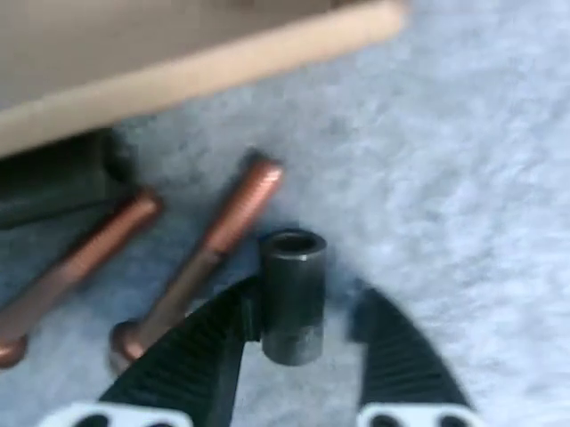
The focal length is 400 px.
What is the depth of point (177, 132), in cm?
10.2
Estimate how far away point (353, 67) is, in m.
0.095
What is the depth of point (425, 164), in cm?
10.3
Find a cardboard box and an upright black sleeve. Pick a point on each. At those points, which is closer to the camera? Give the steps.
Cardboard box: pixel (197, 67), depth ≈ 4.6 cm
Upright black sleeve: pixel (291, 307), depth ≈ 10.3 cm
Depths: 4.6 < 10.3
Closer to the camera: cardboard box
